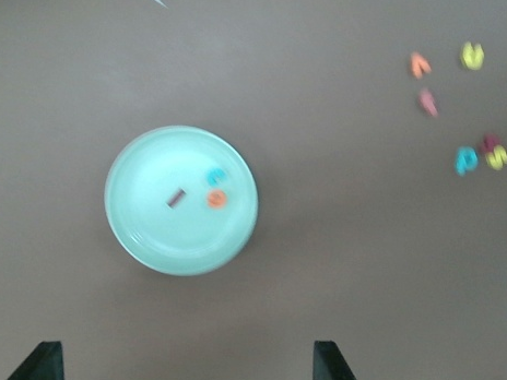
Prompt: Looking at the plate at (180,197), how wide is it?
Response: 0.201 metres or so.

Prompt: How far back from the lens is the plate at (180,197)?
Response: It's roughly 0.572 metres from the lens.

